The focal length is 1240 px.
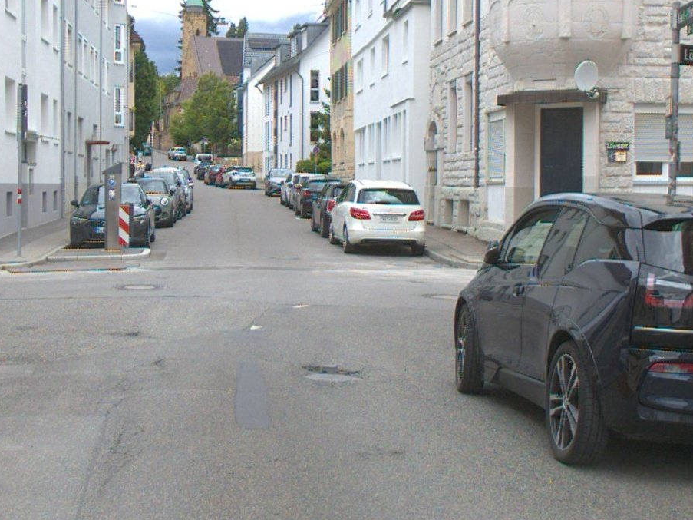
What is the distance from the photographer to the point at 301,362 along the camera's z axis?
11239 mm

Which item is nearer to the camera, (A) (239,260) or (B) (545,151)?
(A) (239,260)

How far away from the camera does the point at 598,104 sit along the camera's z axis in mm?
25189

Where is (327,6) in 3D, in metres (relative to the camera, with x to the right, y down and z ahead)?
(-1.12, -14.08, 71.97)

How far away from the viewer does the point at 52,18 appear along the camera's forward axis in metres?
36.7

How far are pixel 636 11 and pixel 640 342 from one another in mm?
19402

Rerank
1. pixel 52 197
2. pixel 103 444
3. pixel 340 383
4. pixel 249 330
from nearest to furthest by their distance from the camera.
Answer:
pixel 103 444 < pixel 340 383 < pixel 249 330 < pixel 52 197

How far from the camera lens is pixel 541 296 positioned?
8.33 m

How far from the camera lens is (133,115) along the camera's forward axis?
236 ft

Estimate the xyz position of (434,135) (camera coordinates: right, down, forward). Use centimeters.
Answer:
(259, -352, 3689)

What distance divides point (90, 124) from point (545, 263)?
41.2 m

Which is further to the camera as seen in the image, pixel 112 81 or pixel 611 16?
pixel 112 81

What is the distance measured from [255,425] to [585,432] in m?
2.16

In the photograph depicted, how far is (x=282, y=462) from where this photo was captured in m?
7.12

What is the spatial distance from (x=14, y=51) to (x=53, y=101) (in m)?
6.62

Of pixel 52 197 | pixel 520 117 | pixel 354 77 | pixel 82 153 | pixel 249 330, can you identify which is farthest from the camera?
pixel 354 77

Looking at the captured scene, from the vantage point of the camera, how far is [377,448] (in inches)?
305

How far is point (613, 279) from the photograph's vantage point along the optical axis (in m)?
7.39

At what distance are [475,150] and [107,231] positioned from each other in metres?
9.71

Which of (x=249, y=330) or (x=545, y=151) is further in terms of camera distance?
(x=545, y=151)

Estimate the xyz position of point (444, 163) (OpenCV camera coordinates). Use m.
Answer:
(2.75, -2.59, 35.21)

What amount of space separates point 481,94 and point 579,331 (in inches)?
904

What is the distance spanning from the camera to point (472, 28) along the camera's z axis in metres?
31.4
